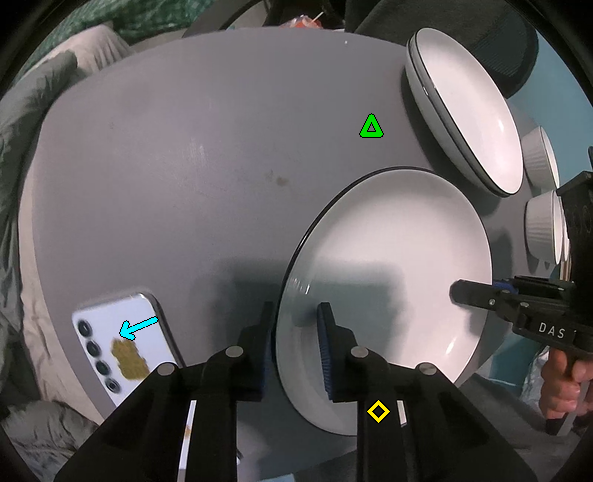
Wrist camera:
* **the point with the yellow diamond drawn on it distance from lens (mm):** 48
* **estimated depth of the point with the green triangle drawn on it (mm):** 131
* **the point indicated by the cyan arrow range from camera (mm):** 99
